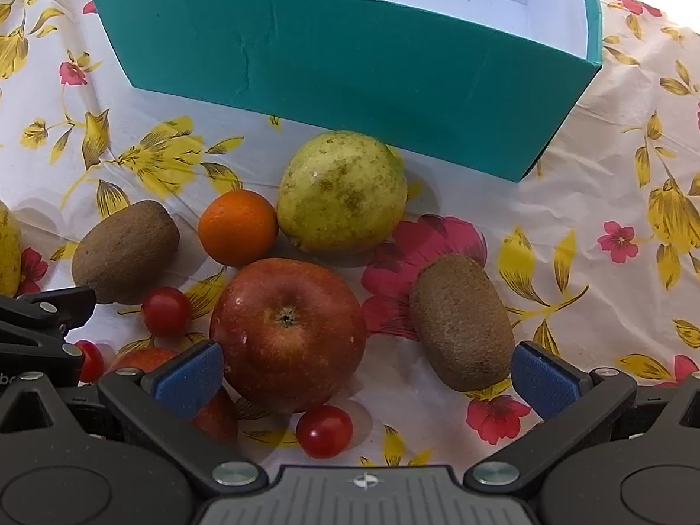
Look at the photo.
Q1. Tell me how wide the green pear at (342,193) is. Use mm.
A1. 61 millimetres

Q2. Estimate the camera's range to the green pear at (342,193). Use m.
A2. 0.197 metres

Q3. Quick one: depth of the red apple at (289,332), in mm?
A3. 170 millimetres

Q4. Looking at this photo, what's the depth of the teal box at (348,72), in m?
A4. 0.218 metres

